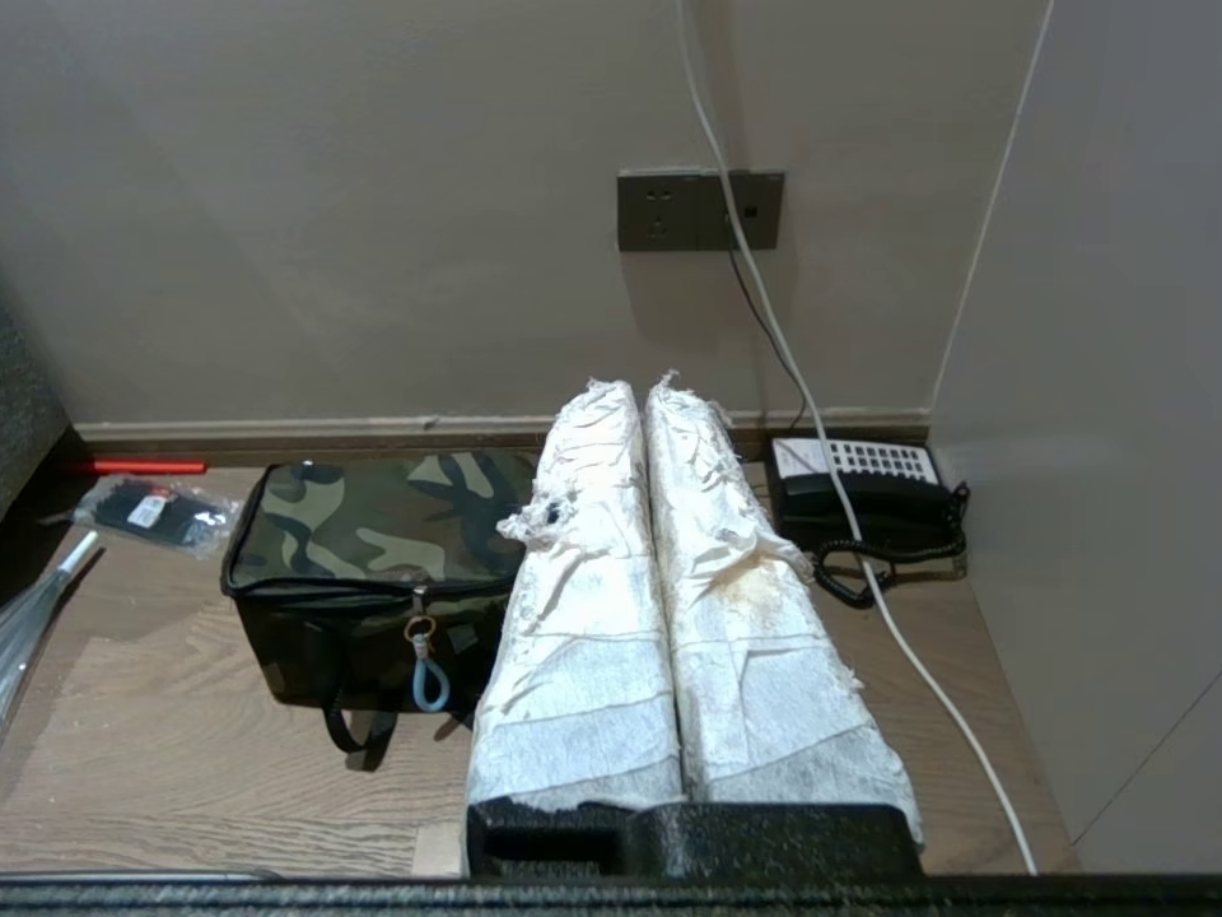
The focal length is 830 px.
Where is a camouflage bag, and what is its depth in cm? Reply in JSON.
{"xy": [369, 564], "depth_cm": 78.5}
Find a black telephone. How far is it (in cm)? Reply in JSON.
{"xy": [906, 507], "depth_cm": 95.3}
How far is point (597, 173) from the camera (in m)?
0.86
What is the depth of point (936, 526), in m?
0.96
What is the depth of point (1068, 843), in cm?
73.3
